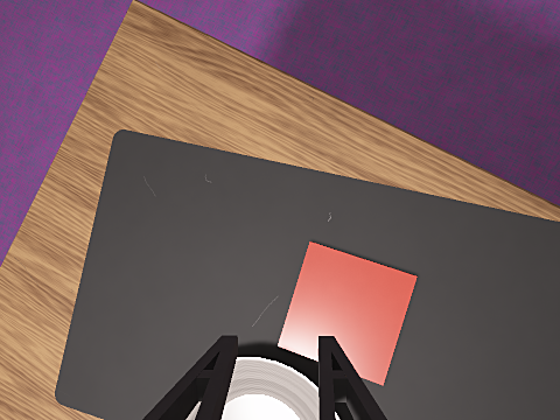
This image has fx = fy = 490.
Q1. the depth at pixel (413, 85)? Measure in cm. Number only.
A1. 104.9

Q2. the depth at the tile @ (348, 309)? Measure in cm. Number only.
A2. 39.5

Q3. the depth at pixel (515, 180)? Measure in cm. Number only.
A3. 98.7

Q4. the depth at pixel (307, 226)? Measure in cm. Number only.
A4. 41.0

Q5. the depth at pixel (190, 121)? Measure in cm. Number only.
A5. 44.1

Q6. the depth at pixel (384, 23)? Measure in cm. Number only.
A6. 107.2

